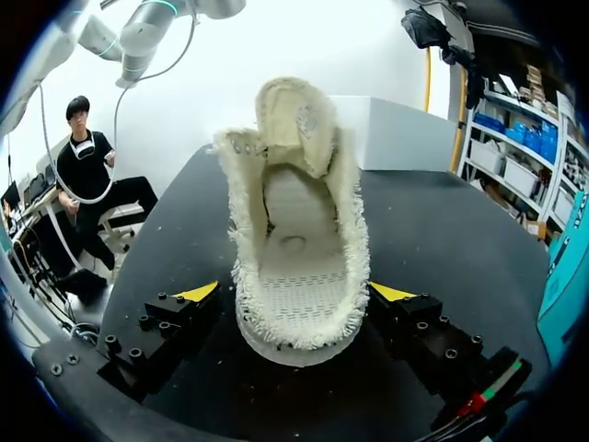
Between point 400,365 and point 207,251, the lens is nearest to point 400,365.
Ranking point 179,129 and point 131,250 by depth, the farther comes out as point 179,129.
The scene depth at point 351,72 is 1.214 meters.
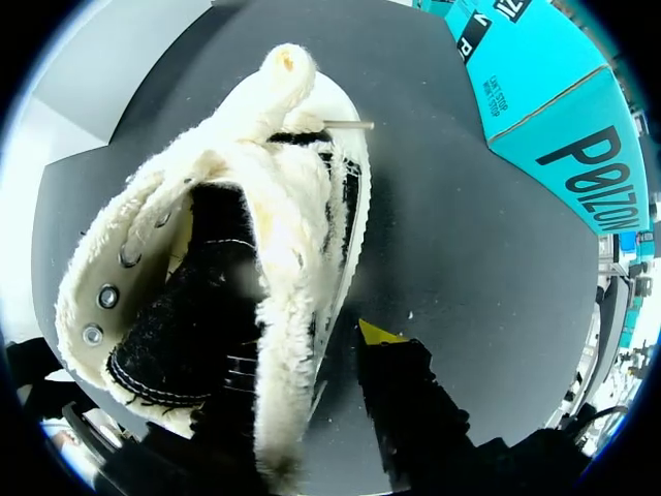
Between point 353,397 and point 441,85, the lens is nearest to point 353,397.
The scene depth at point 369,245 is 0.132 meters.
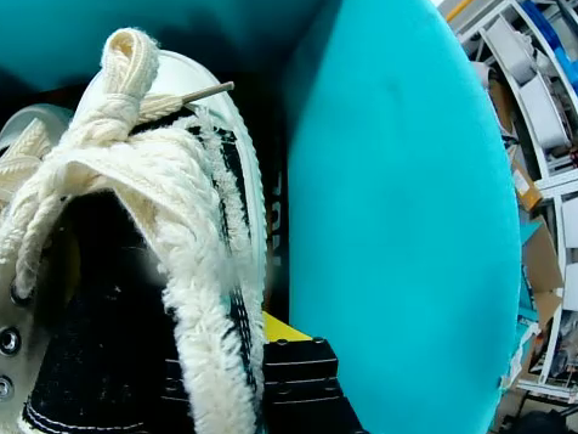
Between point 277,251 and point 436,192, the lens is nearest to point 436,192.
The scene depth at point 149,17 is 0.109 meters.
